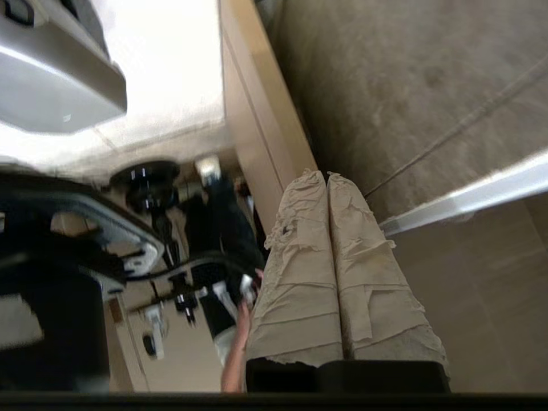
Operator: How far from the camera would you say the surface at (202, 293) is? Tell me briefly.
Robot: Roughly 163.0 cm.
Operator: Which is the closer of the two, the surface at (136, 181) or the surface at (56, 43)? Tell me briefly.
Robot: It's the surface at (56, 43).
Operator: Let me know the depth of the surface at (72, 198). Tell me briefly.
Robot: 20.7 cm.
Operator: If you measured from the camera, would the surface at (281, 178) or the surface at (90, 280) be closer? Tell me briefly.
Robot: That would be the surface at (90, 280).
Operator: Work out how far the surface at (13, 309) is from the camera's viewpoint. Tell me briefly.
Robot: Close to 19.5 cm.
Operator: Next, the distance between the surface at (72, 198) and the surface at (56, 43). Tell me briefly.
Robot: 46.0 cm
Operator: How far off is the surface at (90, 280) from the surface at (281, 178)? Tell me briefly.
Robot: Somewhere around 57.8 cm.
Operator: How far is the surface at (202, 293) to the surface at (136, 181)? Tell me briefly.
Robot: The distance is about 55.8 cm.
